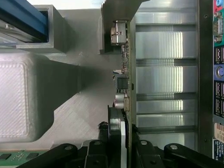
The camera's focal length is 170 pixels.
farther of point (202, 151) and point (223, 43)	point (202, 151)
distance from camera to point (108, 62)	19.0 cm
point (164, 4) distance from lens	19.3 cm
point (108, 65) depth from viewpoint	19.0 cm
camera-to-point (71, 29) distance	18.6 cm
